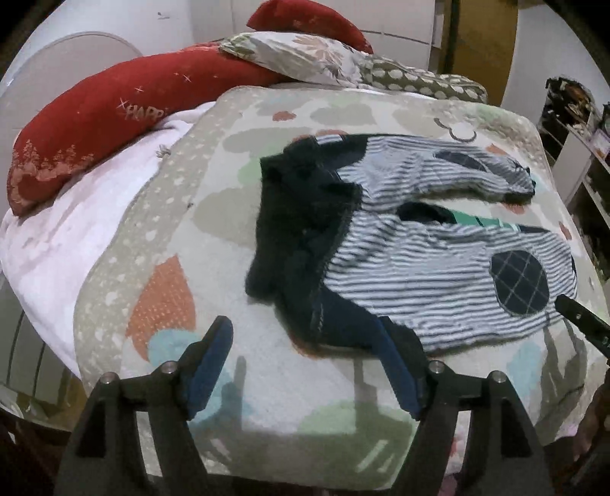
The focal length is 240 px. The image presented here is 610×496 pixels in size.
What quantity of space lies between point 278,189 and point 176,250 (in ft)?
0.390

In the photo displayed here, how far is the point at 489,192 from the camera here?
23.7cm

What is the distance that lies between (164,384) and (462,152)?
45.2 centimetres

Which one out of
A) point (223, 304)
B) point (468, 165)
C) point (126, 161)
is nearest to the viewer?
point (223, 304)

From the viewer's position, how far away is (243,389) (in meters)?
0.142

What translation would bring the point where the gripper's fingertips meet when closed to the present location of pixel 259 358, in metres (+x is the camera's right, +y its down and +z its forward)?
(-0.032, 0.038, 0.025)

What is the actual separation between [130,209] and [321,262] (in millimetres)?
262

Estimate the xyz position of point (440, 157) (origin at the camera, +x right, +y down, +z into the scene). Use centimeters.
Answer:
(20.7, -15.0, 28.8)

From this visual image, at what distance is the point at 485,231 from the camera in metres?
0.199

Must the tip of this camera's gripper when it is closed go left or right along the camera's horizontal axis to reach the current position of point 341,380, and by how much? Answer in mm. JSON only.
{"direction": "right", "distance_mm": 27}

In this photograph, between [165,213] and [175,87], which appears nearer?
[165,213]

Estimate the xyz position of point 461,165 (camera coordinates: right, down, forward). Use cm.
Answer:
(24.3, -14.1, 28.0)

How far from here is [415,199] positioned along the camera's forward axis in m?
0.238

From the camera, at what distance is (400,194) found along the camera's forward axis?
22.0 cm

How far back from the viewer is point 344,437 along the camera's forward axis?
0.123 m

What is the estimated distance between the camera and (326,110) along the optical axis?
0.398m

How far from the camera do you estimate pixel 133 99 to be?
1.165 feet

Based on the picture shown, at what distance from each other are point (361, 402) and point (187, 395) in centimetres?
12.2

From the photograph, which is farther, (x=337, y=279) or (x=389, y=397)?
(x=337, y=279)

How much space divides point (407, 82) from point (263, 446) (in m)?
0.809

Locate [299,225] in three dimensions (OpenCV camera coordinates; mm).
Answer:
(-3, -26, 197)

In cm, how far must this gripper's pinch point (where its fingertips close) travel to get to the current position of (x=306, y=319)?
1.6

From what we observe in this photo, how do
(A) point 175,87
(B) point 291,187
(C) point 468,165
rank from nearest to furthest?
(B) point 291,187
(C) point 468,165
(A) point 175,87

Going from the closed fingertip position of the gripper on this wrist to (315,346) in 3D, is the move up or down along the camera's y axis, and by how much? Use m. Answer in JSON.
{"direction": "down", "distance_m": 0.030}

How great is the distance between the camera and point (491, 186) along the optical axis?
9.18 inches

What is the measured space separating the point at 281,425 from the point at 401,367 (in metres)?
0.102
